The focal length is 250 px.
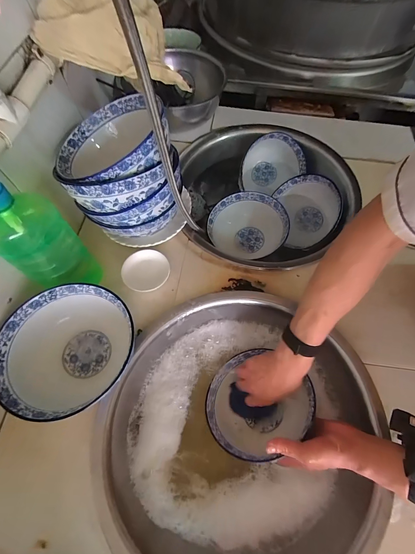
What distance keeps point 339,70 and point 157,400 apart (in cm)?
116.4

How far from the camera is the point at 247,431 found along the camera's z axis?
0.473 m

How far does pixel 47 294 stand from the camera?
0.425 meters

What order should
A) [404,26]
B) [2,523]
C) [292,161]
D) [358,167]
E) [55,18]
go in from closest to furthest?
[2,523], [55,18], [358,167], [292,161], [404,26]

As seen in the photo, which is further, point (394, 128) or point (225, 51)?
point (225, 51)

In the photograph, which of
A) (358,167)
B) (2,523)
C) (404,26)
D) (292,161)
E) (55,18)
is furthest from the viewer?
(404,26)

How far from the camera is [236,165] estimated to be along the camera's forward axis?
0.836m

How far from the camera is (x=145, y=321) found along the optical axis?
19.82 inches

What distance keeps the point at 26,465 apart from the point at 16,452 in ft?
0.088

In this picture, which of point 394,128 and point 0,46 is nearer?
point 0,46

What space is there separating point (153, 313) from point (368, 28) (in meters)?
1.142

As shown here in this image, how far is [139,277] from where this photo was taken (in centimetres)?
50.1

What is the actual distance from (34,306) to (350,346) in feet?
1.798

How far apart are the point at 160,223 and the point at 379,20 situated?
1033 millimetres

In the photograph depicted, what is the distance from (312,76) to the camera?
0.901 meters

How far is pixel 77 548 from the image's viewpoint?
0.341m

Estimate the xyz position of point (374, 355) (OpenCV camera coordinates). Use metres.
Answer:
(0.312, 0.149, 0.444)

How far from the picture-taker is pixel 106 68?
0.450 meters

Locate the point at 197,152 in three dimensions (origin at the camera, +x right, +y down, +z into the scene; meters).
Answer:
(-0.026, -0.350, 0.757)

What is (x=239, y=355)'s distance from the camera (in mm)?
519

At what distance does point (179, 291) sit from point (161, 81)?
38.2 cm

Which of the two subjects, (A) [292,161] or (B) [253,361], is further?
(A) [292,161]

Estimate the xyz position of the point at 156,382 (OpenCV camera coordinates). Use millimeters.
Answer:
(-100, 209, 491)
